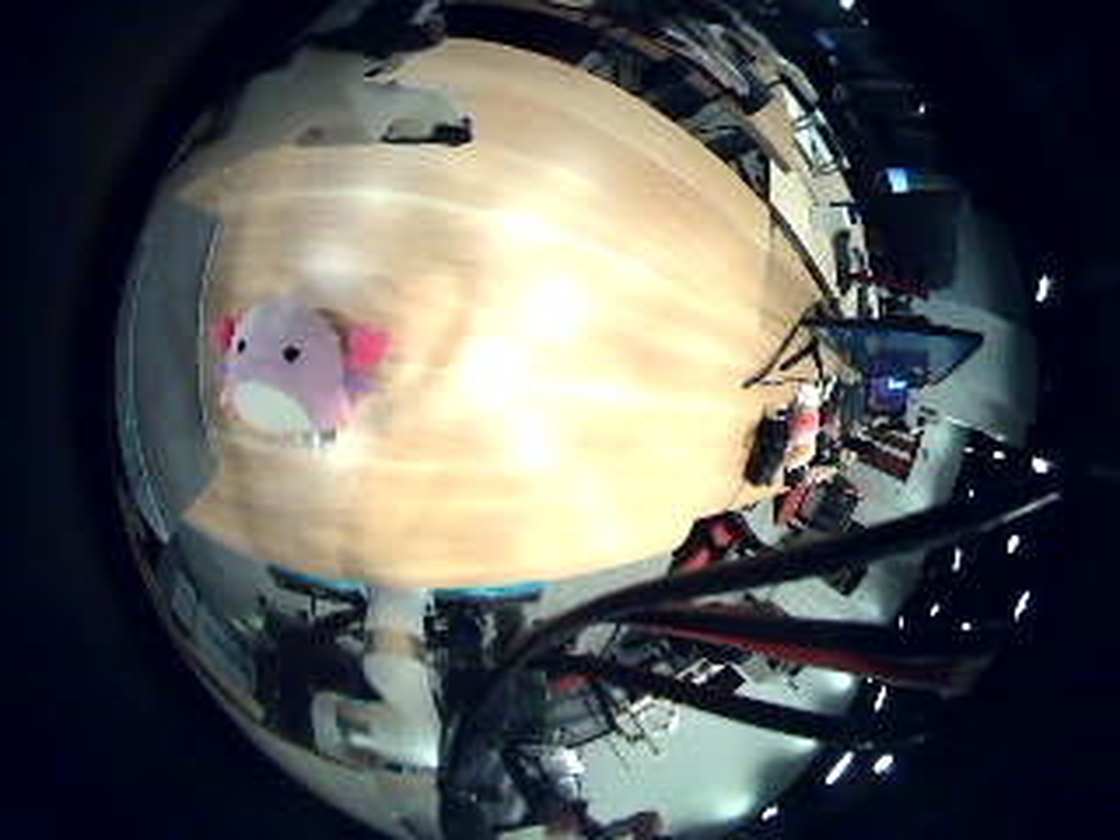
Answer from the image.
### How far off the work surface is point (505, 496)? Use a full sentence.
Relative to the work surface, the height of point (505, 496) is 0.000 m.

